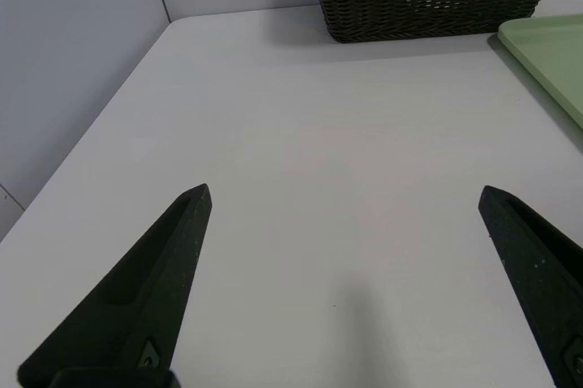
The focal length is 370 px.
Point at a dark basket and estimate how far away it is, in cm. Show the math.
Pixel: (363, 19)
Opposite edges: (325, 20), (506, 20)
Size in the image = 506 - 325 = 181 px
True size: about 21.1 cm
Distance = focal length * true size / size in the image = 370 * 21.1 / 181 = 43.1 cm
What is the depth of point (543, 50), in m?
0.381
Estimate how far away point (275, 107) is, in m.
0.354
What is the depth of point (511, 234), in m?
0.101
